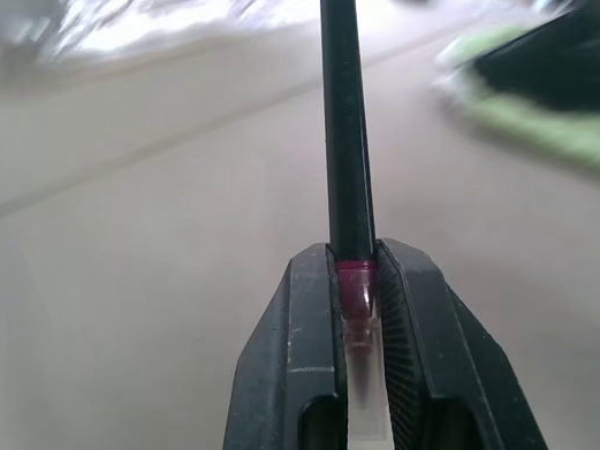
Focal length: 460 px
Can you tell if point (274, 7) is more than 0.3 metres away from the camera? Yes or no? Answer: yes
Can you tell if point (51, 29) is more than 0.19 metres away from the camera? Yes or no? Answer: yes
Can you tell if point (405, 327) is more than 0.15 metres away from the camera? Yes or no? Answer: no
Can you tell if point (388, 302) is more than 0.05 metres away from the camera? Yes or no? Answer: yes
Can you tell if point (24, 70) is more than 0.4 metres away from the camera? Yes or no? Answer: no
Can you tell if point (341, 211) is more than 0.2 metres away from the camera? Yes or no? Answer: no
